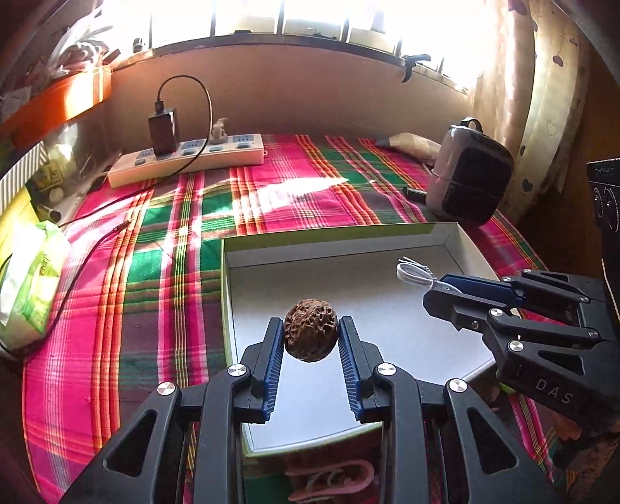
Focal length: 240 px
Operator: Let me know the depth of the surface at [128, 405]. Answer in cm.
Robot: Maybe 11 cm.
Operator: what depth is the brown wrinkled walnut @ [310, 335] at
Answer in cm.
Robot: Maybe 11 cm.
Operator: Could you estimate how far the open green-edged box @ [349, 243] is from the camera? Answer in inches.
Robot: Roughly 8 in.
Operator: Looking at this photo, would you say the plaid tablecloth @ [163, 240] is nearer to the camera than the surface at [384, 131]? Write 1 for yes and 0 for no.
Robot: 1
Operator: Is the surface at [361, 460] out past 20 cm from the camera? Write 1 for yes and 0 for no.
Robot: 0
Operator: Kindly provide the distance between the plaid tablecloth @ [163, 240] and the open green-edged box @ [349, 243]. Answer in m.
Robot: Looks like 0.18 m.
